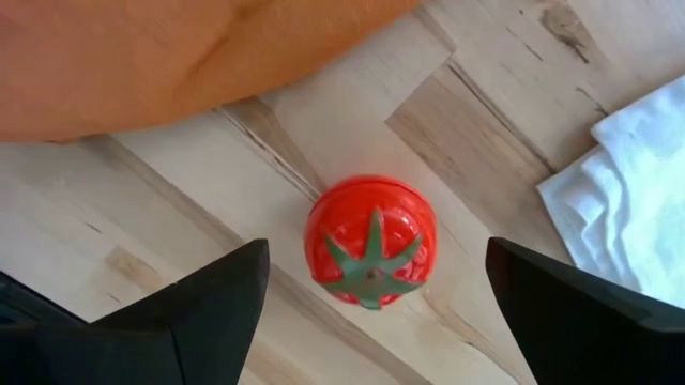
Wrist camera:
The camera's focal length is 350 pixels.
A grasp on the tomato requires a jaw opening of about 4.9 cm.
